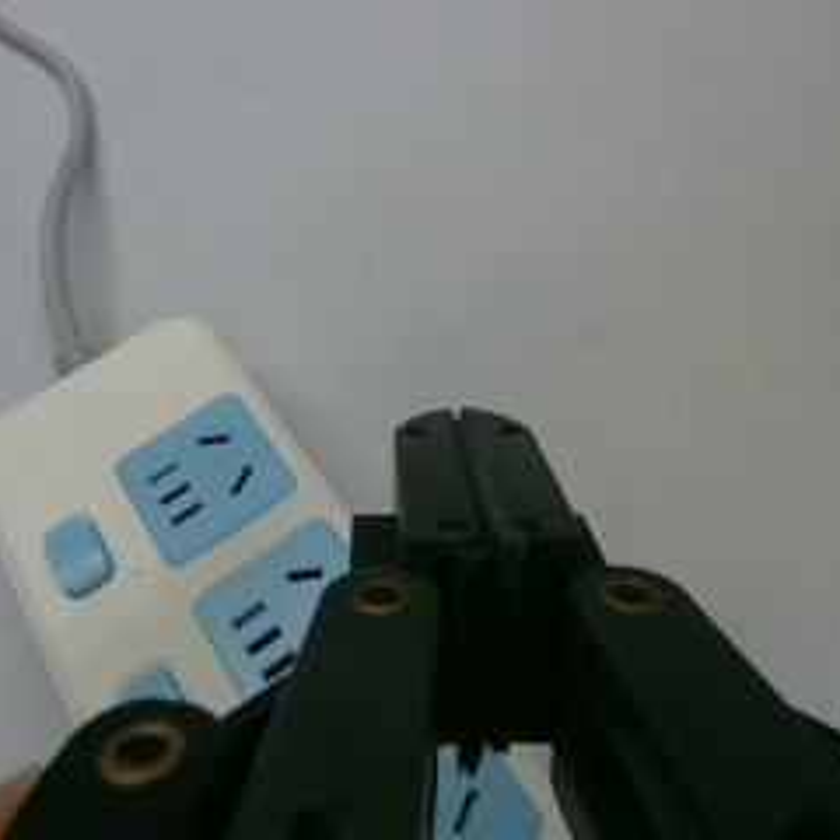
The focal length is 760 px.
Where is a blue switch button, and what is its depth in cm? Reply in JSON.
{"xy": [78, 551], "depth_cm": 17.1}
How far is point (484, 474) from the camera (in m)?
0.094
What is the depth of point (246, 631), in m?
0.159
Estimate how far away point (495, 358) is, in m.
0.224
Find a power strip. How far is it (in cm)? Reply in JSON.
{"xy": [166, 516], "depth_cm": 17.4}
